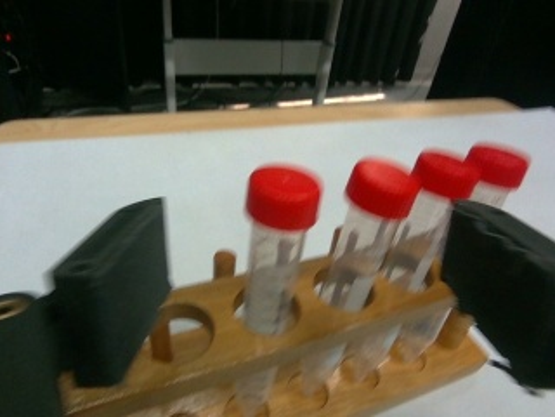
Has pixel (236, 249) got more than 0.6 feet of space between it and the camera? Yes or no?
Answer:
yes
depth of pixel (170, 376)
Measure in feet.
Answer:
Maybe 0.3 feet.
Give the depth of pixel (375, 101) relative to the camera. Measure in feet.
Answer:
Approximately 7.7 feet.
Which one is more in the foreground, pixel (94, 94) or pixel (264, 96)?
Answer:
Pixel (94, 94) is the nearer one.
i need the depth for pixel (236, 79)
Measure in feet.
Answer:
It's roughly 7.4 feet from the lens.
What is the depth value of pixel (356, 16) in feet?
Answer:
Approximately 7.2 feet.
